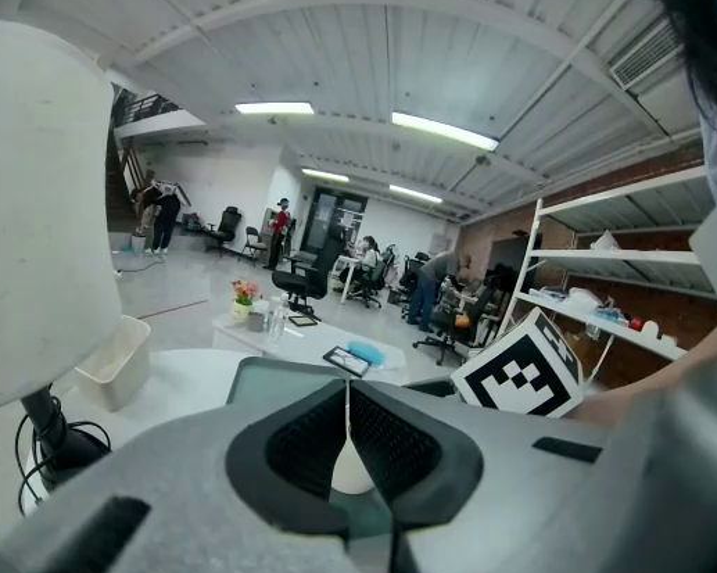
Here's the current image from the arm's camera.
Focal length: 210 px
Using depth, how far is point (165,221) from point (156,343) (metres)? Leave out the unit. 2.80
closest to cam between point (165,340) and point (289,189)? point (165,340)
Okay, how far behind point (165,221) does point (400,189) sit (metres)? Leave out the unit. 1.65
